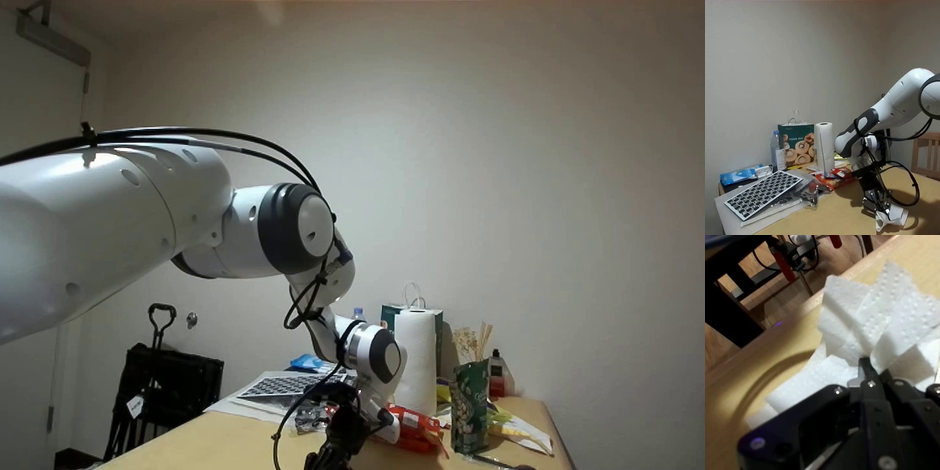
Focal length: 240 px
[INFO] the crumpled white paper towel at column 853, row 323 vs the spot at pixel column 862, row 381 closest: The spot at pixel column 862, row 381
[INFO] lens-to-spot at pixel column 775, row 419 distance: 10.0 cm
[INFO] farther from camera (the spot at pixel column 779, row 400 vs the spot at pixel column 913, row 326): The spot at pixel column 779, row 400
[INFO] the spot at pixel column 923, row 344 depth: 17.0 cm
